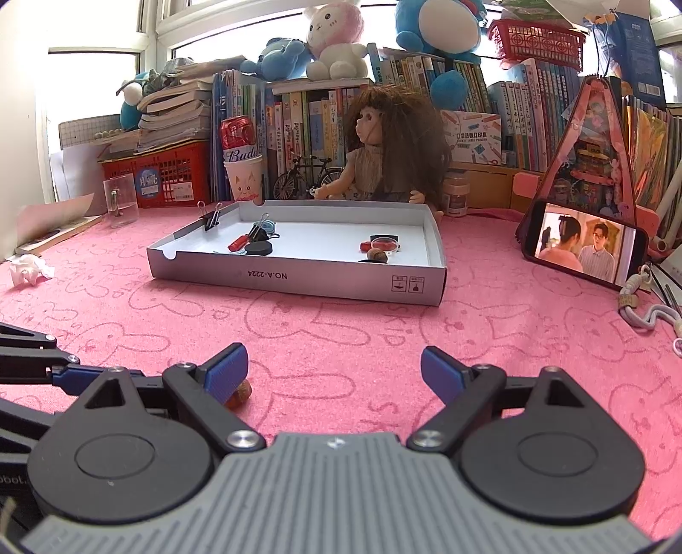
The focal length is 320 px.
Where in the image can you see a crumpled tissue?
[30,271]

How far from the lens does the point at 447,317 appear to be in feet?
0.796

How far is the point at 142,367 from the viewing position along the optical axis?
187mm

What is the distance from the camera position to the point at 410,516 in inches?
1.44

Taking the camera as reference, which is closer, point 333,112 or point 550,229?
point 550,229

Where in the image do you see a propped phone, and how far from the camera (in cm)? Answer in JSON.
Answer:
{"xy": [584, 247], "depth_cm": 29.4}

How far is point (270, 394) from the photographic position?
0.573 ft

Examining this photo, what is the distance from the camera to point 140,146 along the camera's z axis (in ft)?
2.079

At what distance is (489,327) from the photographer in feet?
0.746

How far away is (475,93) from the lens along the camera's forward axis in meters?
0.514

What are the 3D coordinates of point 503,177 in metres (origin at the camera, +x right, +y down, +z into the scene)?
(0.303, -0.174, 0.507)

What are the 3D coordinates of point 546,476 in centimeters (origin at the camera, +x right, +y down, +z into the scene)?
(3.7, 3.6, 3.8)

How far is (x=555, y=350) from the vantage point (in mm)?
191

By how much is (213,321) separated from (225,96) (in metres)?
0.549

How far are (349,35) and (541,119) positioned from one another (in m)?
0.441

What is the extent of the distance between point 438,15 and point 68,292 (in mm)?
773

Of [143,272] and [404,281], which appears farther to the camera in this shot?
[143,272]

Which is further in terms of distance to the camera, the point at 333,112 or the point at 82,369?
the point at 333,112

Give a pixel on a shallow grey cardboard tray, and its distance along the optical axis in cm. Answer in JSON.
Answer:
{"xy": [299, 279], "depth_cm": 27.1}

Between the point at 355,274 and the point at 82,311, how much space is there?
279mm

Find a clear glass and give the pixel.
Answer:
[120, 206]
